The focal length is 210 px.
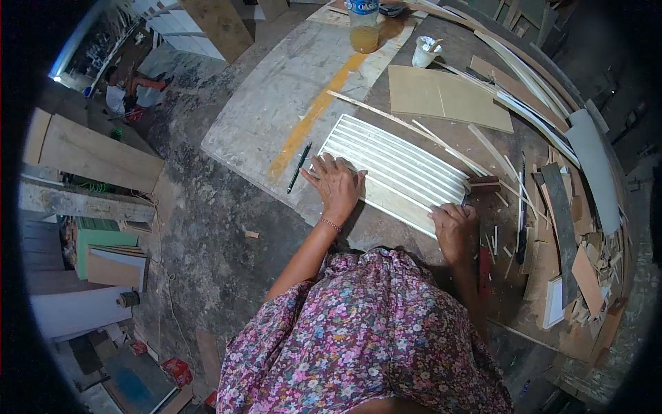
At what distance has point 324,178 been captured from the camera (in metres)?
0.407

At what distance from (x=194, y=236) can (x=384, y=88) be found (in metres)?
1.788

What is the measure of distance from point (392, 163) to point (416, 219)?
0.133 metres

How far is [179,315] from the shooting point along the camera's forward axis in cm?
147.6

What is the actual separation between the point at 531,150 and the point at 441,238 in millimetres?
458

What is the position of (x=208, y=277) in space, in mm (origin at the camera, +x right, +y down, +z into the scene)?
(-1114, 521, 1452)

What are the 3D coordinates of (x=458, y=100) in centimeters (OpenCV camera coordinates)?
(30.8, -30.3, 44.5)

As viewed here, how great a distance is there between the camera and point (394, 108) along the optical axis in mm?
464

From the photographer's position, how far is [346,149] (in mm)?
461

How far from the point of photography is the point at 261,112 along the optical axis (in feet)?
1.820

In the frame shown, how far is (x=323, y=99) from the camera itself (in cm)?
54.4

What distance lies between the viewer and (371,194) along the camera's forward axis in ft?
1.474

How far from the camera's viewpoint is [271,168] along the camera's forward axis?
0.533 m

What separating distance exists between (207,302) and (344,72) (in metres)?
1.890

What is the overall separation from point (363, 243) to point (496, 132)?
0.475 meters

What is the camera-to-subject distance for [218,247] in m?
1.439

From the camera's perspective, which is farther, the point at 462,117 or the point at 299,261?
the point at 462,117

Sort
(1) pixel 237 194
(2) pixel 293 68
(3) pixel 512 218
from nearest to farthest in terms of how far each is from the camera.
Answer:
(3) pixel 512 218, (2) pixel 293 68, (1) pixel 237 194

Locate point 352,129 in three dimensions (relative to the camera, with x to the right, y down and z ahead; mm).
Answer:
(21, -194, 461)

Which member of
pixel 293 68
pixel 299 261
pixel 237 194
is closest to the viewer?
pixel 299 261

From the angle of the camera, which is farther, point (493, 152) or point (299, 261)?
point (493, 152)

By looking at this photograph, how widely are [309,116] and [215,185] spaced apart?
132.9cm
